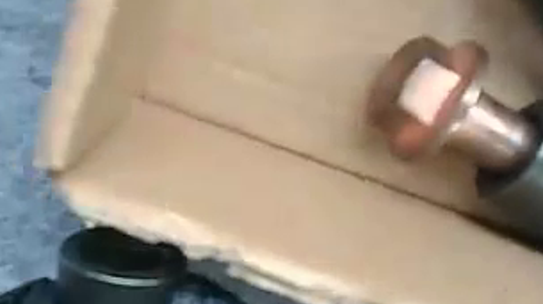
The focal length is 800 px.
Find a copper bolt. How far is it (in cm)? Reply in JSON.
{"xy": [428, 104], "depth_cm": 11.7}
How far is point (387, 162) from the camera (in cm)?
13.8
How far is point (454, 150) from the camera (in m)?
0.134
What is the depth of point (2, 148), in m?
0.145
